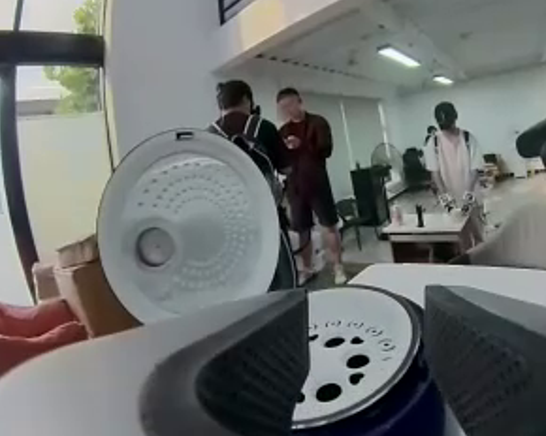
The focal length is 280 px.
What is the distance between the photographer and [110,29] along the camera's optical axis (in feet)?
8.194

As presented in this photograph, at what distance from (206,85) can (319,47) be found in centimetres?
159.7

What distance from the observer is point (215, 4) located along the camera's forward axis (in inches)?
122.76

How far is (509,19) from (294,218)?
12.472ft

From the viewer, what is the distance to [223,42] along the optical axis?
2911mm

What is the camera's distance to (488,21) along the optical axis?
7.778 feet

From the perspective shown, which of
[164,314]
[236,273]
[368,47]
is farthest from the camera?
[368,47]

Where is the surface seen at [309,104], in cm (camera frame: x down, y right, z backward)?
(-185.1, 53.9, -440.1)

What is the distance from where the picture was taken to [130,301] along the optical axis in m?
0.318

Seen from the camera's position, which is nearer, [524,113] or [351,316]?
[351,316]

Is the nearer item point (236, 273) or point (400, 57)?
point (236, 273)

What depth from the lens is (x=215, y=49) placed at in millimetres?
3044

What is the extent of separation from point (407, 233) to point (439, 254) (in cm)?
32.5

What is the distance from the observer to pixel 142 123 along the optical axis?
2.839 m

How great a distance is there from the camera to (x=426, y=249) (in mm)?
2060

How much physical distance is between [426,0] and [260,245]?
10.472 feet

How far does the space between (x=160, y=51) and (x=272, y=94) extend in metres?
1.615

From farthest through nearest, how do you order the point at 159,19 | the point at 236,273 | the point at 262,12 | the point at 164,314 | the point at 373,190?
the point at 373,190
the point at 159,19
the point at 262,12
the point at 236,273
the point at 164,314

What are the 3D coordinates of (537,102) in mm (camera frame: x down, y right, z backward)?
(-1976, 4798, -3429)

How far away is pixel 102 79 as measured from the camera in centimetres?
271.5

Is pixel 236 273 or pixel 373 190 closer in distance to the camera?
pixel 236 273

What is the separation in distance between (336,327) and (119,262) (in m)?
0.257

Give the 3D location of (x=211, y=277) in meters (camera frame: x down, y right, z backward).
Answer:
(0.081, -0.084, -0.410)
